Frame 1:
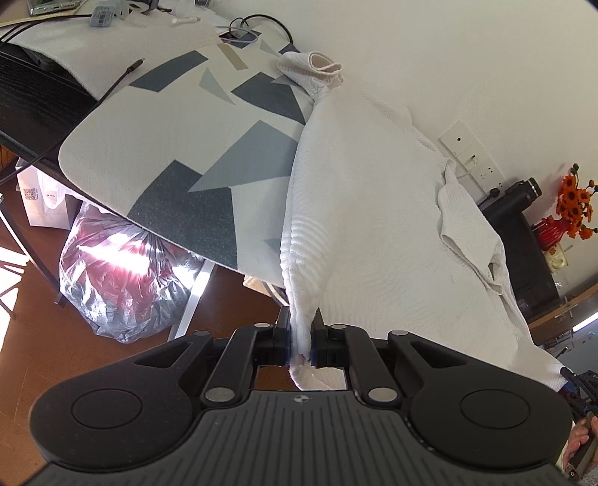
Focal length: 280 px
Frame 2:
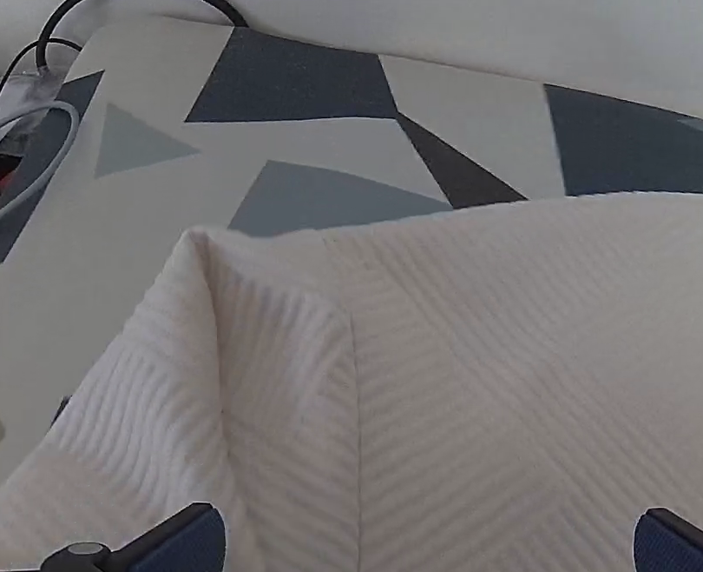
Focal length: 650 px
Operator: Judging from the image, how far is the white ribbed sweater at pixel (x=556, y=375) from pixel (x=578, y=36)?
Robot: 0.222 meters
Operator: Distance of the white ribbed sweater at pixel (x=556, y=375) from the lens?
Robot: 0.221 meters
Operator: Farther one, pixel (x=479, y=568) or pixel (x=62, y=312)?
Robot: Pixel (x=62, y=312)
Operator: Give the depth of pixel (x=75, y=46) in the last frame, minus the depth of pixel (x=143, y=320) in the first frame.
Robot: -0.243 meters
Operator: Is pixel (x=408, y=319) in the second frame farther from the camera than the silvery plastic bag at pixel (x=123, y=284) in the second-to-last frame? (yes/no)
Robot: No
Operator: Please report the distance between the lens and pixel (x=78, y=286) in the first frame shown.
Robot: 0.543 meters
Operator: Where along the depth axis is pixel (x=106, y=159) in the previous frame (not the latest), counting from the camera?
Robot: 0.165 meters
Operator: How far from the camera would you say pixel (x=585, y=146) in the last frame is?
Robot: 0.314 meters
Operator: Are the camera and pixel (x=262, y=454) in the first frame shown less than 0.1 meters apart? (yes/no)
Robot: Yes
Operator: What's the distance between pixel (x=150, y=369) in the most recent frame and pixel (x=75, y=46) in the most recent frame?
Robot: 0.286 meters
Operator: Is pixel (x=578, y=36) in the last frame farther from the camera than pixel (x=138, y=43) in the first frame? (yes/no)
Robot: Yes
